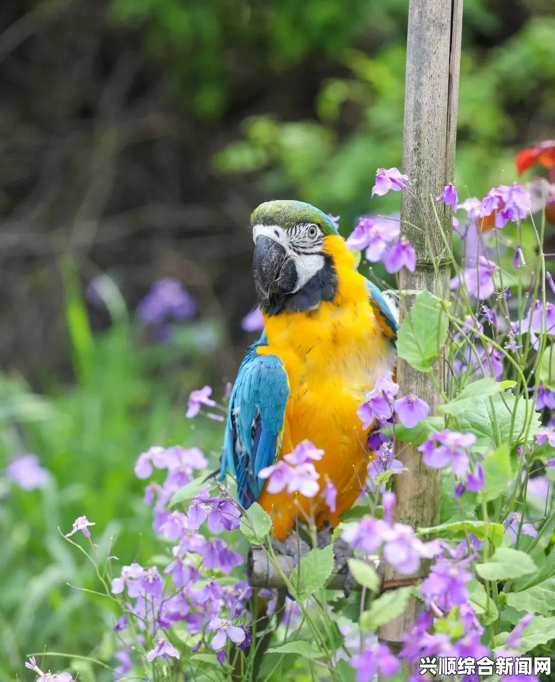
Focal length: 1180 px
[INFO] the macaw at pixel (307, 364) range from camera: 1.31 metres.
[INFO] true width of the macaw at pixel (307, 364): 0.16 metres.
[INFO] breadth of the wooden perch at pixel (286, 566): 0.03 metres.
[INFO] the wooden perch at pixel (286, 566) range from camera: 1.25 metres.
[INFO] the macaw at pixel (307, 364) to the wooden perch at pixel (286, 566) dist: 0.22 metres.
